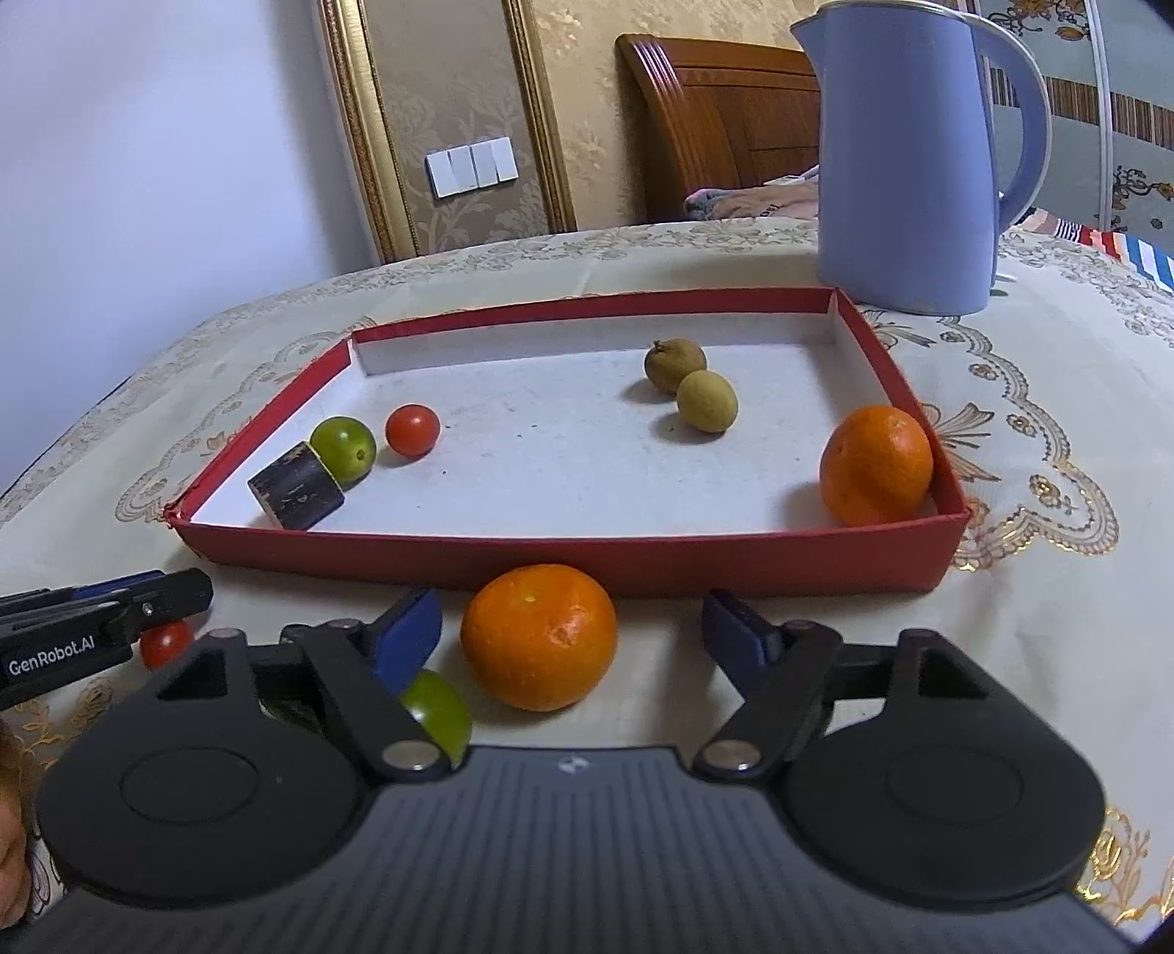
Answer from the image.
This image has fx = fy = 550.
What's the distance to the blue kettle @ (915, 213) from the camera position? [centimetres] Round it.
~29 centimetres
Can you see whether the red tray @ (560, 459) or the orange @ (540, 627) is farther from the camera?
the red tray
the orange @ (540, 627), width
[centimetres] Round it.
~4 centimetres
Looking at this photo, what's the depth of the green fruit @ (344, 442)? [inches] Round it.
~10 inches
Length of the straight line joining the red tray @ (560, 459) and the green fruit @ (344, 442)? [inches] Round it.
~4 inches
